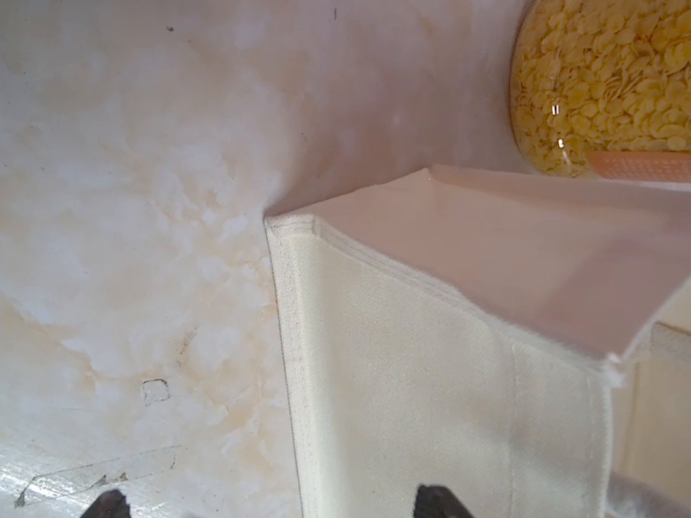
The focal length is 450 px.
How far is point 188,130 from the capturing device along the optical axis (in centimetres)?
19.0

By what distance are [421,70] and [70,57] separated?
0.633ft

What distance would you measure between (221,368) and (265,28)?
15.3cm

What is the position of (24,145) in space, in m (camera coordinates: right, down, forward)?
(-0.117, -0.039, 0.148)

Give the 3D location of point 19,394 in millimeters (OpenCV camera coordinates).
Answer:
(-129, 50, 159)

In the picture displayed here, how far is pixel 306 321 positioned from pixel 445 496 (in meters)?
0.142

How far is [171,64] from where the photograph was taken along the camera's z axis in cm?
18.0

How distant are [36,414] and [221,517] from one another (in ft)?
0.379

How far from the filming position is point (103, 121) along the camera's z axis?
0.543 feet

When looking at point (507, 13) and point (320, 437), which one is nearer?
point (320, 437)

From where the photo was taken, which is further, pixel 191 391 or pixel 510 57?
pixel 510 57

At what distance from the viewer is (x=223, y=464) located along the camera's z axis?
0.755 ft

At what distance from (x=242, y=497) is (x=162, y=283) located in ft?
0.413

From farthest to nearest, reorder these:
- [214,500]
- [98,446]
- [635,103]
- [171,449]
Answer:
[635,103] > [214,500] > [171,449] > [98,446]

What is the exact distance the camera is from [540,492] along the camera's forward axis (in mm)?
149

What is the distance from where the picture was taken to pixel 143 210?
182mm

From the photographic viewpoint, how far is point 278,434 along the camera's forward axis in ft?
0.823

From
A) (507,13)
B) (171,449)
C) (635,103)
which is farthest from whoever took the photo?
(507,13)

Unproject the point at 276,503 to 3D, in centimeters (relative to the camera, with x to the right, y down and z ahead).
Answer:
(-4.1, 13.3, 25.9)

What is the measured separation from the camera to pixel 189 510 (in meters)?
0.221

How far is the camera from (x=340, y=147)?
9.74 inches

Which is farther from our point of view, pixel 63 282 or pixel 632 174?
pixel 632 174

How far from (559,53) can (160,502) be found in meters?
0.333
